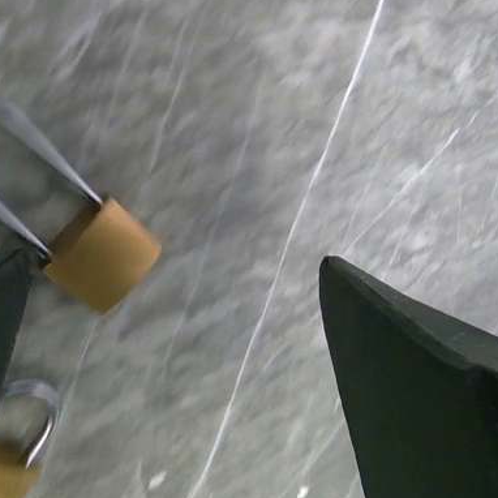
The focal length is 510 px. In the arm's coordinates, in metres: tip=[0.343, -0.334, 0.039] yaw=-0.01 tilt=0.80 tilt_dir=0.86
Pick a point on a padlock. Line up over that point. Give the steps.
Padlock: at (104, 252)
Where the gripper would land: (147, 248)
Gap right in the image ~ -0.014 m
Gap up in the image ~ 0.002 m
Image right, in the arm's axes = (cos(yaw), sin(yaw)) = (cos(-0.01), sin(-0.01)) = (1.000, -0.010)
Image up, in the arm's axes = (-sin(yaw), cos(yaw)) = (0.010, 1.000)
Move = gap right * image right + gap up * image up = -0.014 * (1.000, -0.010) + 0.002 * (0.010, 1.000) = (-0.014, 0.002) m
Goal = tip + move = (0.343, -0.334) + (-0.014, 0.002) = (0.329, -0.332) m
Length of the move = sqrt((-0.014)**2 + 0.002**2) = 0.014 m
Already lined up (within 0.02 m)? 0.014 < 0.02, so yes
